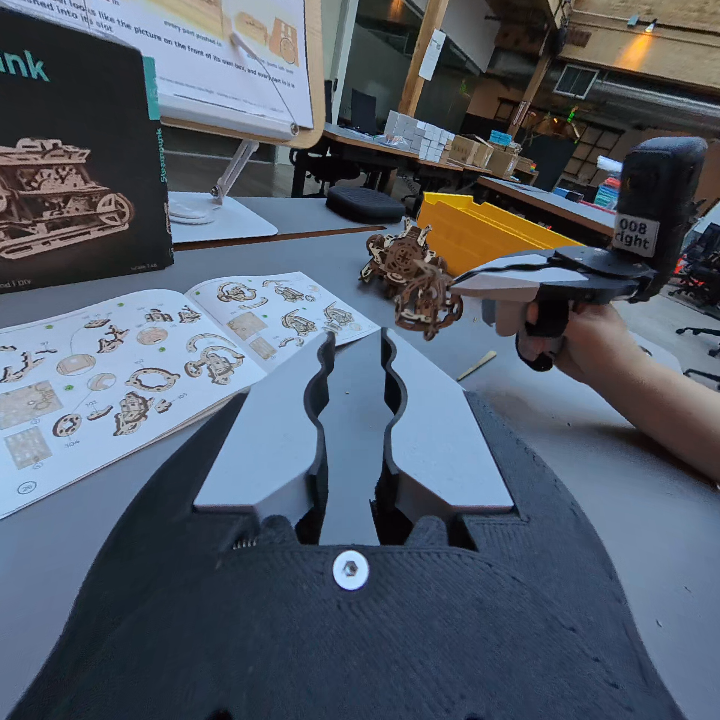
**Question:** What's the depth to pixel 309,602?
(1) 1.8 inches
(2) 7.7 inches
(3) 3.7 inches
**Answer:** 1

**Question:** Which is further off, pixel 357,453 or pixel 71,299?
(1) pixel 71,299
(2) pixel 357,453
**Answer:** 1

**Question:** What's the camera depth reading for pixel 609,443?
(1) 11.9 inches
(2) 5.5 inches
(3) 25.7 inches
**Answer:** 1

**Question:** From where this photo was taken, how far away is pixel 698,81?
(1) 78.6 inches
(2) 190.7 inches
(3) 122.4 inches
**Answer:** 2

